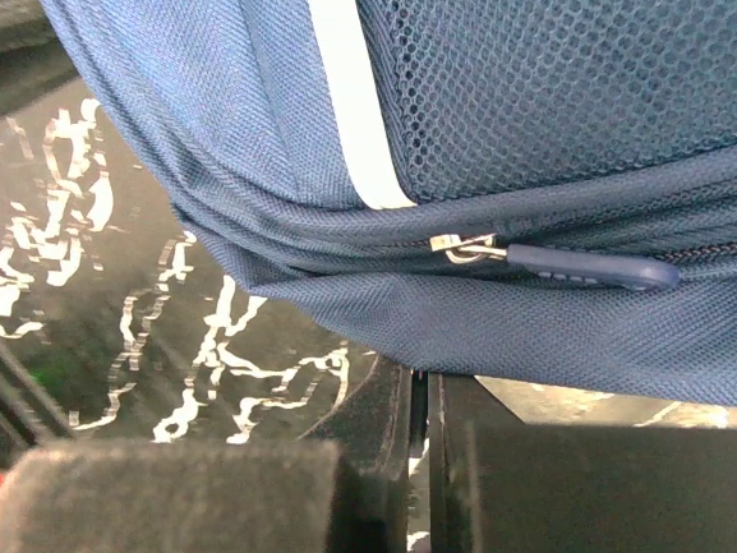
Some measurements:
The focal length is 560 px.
Quick one: the point at (376, 220) nearer the lens than the point at (509, 391)? Write 1 for yes and 0 for no.
1
How far off is the point at (188, 285) from whoever took this picture? Reply in plain English.
From the viewpoint of this photo, the point at (188, 285) is 28.2 cm away.
Can you estimate how far the point at (7, 221) is from the point at (68, 432)? Reply in plain English.
The 3D distance between the point at (68, 432) and the point at (7, 221) comes to 12.9 cm.
How far away from the viewer does the point at (68, 432) sit? Reply in plain English.
The distance between the lens and the point at (68, 432) is 35.5 cm.
Give me the difference in range between the point at (7, 221) and the point at (448, 422), the first being farther. Reply in plain English.
The difference in camera distance, the point at (7, 221) minus the point at (448, 422), is 25.0 cm.
